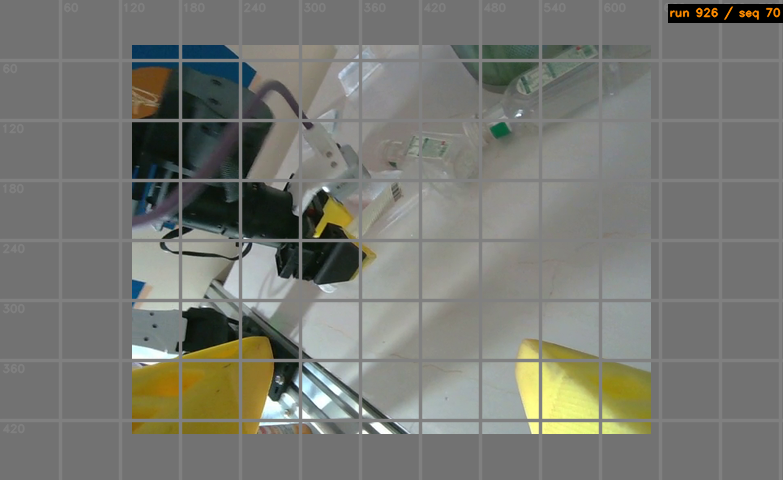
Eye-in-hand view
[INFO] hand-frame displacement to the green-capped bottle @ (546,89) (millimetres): 162 to the right, then 64 up, then 306 forward
